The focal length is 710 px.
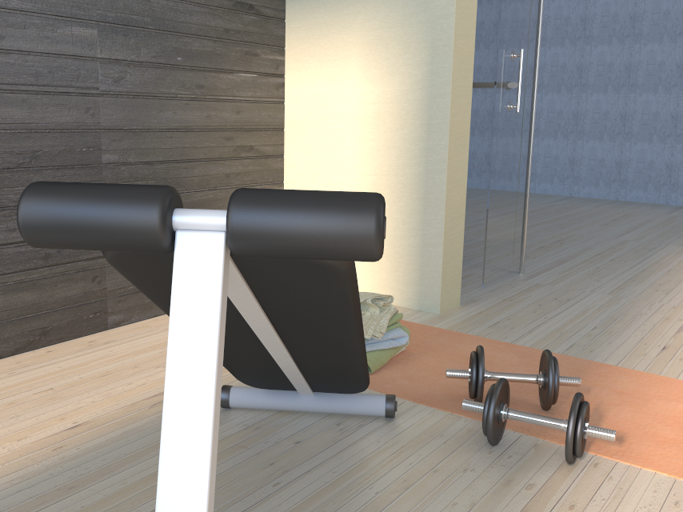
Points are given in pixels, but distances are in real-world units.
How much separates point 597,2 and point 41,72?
6618 millimetres

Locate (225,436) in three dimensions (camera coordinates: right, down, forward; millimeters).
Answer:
(-305, 473, 1866)

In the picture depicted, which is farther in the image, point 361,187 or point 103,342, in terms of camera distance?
point 361,187

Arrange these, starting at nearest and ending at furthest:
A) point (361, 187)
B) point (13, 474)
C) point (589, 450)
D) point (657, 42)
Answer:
1. point (13, 474)
2. point (589, 450)
3. point (361, 187)
4. point (657, 42)

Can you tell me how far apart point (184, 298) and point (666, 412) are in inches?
68.5

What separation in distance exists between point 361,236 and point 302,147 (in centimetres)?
261

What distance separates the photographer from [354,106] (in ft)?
10.4

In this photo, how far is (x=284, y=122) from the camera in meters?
3.40

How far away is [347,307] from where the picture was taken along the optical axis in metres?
1.12

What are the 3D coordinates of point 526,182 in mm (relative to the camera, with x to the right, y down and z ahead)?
(984, -389, 3768)

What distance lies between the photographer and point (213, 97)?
9.87 feet

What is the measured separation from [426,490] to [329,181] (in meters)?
1.91

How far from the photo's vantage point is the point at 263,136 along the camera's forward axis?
3297 mm

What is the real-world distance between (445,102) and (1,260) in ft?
5.81

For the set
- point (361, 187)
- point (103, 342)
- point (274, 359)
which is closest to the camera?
point (274, 359)

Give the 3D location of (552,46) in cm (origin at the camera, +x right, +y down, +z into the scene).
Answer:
(232, -231, 778)

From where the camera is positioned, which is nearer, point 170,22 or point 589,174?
point 170,22

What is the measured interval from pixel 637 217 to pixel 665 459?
4.95 metres

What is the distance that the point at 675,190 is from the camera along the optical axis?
23.9 feet

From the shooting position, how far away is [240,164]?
320cm

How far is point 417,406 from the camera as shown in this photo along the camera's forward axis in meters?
2.09

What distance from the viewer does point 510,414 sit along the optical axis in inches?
72.2

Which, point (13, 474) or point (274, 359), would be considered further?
point (13, 474)
